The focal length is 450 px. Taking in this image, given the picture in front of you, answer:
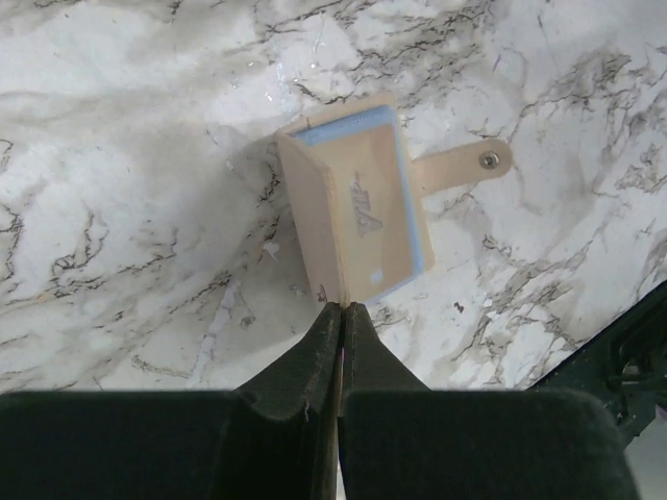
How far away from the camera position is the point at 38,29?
17.3 centimetres

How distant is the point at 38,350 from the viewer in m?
0.184

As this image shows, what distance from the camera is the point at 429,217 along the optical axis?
0.265 meters

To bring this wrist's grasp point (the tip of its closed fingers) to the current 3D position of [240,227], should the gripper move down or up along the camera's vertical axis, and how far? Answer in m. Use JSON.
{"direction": "up", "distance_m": 0.031}

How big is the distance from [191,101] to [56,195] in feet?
0.212

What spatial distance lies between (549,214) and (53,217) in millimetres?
296

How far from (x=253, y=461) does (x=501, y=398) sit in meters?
0.023

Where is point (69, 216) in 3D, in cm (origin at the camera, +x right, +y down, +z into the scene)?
(-10.3, -1.3, 18.4)

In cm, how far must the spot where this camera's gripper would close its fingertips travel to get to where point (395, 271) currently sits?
10.7

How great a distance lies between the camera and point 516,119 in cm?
28.9

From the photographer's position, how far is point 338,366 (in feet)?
0.326

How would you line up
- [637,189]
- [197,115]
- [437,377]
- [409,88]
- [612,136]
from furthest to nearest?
[637,189] → [612,136] → [437,377] → [409,88] → [197,115]

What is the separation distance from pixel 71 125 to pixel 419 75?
171 millimetres

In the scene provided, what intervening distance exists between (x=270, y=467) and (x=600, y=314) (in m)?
0.390

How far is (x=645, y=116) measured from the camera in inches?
14.06

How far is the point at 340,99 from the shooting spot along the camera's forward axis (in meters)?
0.230

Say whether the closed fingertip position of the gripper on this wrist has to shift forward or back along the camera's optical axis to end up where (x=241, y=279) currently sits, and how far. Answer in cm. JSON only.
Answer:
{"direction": "forward", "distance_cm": 6.9}

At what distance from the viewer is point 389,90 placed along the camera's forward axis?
24.2cm

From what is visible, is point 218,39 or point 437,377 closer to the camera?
point 218,39

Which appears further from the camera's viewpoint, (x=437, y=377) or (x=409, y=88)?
(x=437, y=377)

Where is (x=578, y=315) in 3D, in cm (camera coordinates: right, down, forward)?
(19.7, 5.2, 34.6)

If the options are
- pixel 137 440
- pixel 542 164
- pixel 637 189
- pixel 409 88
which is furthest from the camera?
pixel 637 189

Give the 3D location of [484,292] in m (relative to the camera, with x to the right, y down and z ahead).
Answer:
(0.100, 0.028, 0.293)

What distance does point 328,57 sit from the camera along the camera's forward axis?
8.84 inches

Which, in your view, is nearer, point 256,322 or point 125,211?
point 125,211

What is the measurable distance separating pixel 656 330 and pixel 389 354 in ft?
1.351

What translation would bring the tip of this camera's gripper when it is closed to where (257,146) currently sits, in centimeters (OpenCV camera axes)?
(-3.9, -6.9, 6.5)
